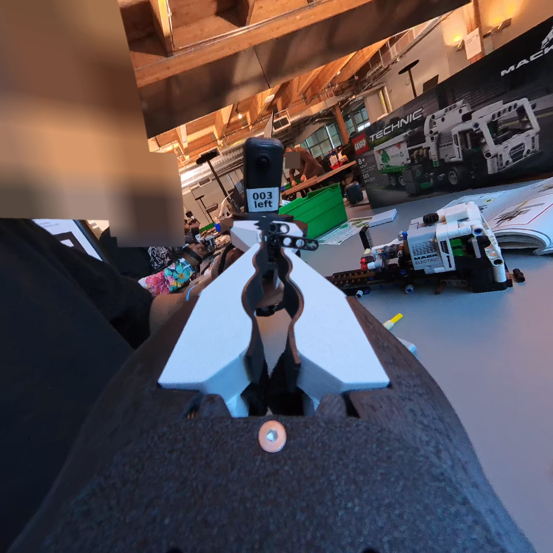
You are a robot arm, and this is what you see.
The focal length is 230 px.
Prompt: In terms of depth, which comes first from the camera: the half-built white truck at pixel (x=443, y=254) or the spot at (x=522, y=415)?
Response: spot at (x=522, y=415)

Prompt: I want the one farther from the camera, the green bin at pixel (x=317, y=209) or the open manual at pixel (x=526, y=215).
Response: green bin

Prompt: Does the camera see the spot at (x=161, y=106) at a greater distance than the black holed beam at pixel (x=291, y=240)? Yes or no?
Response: yes

